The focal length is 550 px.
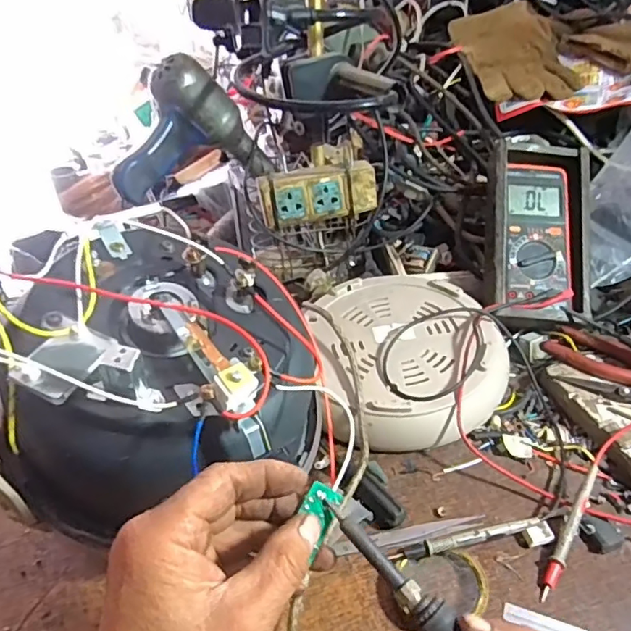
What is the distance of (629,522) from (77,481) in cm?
40.7

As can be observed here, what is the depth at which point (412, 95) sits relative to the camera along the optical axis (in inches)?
31.19

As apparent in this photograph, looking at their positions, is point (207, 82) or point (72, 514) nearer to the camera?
point (72, 514)

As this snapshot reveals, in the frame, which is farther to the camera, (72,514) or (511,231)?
(511,231)

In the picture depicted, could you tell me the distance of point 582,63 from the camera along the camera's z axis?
2.595 feet

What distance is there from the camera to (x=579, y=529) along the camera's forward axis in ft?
1.320

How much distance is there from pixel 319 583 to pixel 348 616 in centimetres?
3.2

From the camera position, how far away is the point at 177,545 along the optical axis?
232 millimetres

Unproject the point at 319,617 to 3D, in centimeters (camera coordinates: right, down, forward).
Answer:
(0.4, 21.0, 36.2)

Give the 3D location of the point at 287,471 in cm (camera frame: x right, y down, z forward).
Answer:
(-1.3, 8.1, 27.7)

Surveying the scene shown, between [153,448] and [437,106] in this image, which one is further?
[437,106]

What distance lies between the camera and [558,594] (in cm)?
36.3

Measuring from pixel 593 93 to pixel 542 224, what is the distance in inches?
10.59

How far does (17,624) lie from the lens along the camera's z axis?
0.369 m

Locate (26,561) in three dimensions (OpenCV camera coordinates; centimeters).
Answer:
(-20.9, 18.1, 41.0)

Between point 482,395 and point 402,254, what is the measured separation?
0.824 ft

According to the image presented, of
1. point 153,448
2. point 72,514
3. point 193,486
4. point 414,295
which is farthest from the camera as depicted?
point 414,295

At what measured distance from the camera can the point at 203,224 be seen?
2050 millimetres

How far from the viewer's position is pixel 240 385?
0.293 metres

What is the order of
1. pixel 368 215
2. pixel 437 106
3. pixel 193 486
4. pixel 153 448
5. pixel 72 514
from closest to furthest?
pixel 193 486 → pixel 153 448 → pixel 72 514 → pixel 368 215 → pixel 437 106

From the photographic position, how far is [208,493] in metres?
0.251

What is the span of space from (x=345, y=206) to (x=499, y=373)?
0.271 m

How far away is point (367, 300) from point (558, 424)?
0.231 metres
